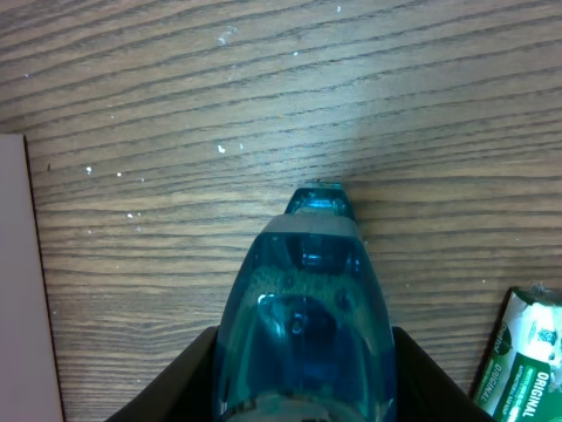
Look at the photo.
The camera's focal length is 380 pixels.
[request] How far into the scene is pixel (77, 174), counting from the camera?
(a) 6.3 cm
(b) 39.9 cm
(c) 21.5 cm
(d) 11.6 cm
[reply] c
[request] Tell me how far into the scene pixel (470, 215) sits, measured from the camera.
(a) 18.7 cm
(b) 33.0 cm
(c) 58.3 cm
[reply] a
[request] If I'm looking through this camera, how far away is pixel (391, 256)?
(a) 39.4 cm
(b) 19.6 cm
[reply] b
